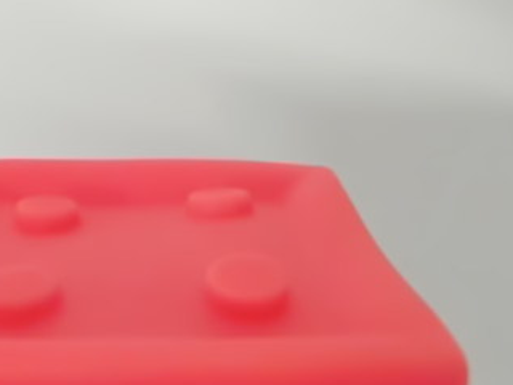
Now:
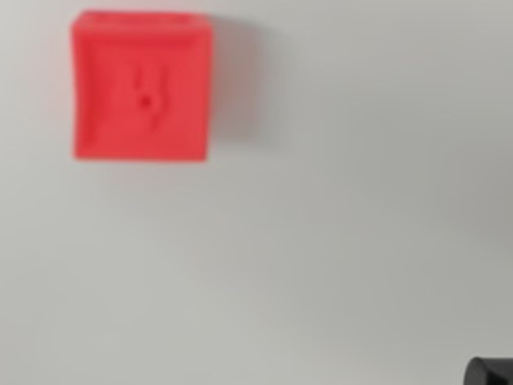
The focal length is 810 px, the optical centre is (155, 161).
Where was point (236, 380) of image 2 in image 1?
out of view
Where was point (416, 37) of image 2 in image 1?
out of view
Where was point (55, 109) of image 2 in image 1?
hidden
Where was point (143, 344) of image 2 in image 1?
out of view
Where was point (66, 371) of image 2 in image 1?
out of view
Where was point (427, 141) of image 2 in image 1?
out of view
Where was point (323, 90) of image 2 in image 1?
out of view
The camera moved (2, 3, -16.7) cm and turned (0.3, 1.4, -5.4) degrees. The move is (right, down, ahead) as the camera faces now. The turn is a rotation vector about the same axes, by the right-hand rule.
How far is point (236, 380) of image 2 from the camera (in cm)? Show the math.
Match in image 1: out of view, so can't triangulate
Depth ≈ 40.1 cm
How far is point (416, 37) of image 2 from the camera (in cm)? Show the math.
Match in image 1: out of view, so can't triangulate
Depth ≈ 35.3 cm
